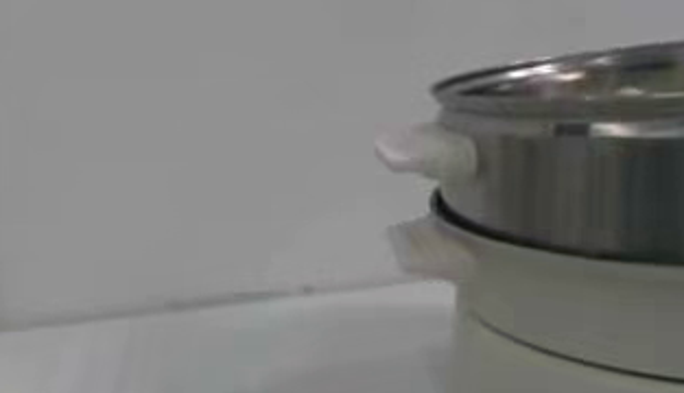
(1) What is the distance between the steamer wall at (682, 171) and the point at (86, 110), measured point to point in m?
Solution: 0.533 m
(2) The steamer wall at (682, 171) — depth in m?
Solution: 0.321 m
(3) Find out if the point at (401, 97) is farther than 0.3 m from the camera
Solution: Yes
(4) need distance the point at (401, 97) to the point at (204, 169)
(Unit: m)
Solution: 0.204 m
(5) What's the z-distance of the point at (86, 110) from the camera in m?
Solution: 0.681 m
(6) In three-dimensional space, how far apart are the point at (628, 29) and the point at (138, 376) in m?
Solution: 0.559 m
